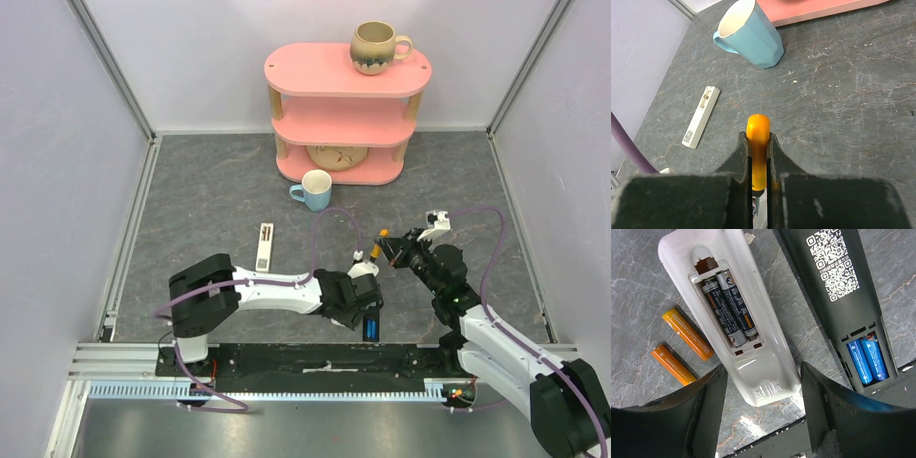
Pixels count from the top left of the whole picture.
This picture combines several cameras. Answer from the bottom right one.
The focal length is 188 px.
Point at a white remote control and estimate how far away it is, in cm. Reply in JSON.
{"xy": [753, 358], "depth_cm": 12.6}
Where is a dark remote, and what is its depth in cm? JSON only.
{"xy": [835, 291], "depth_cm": 11.5}
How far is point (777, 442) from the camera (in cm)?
19.2
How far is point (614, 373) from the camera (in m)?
0.15
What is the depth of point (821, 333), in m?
0.14
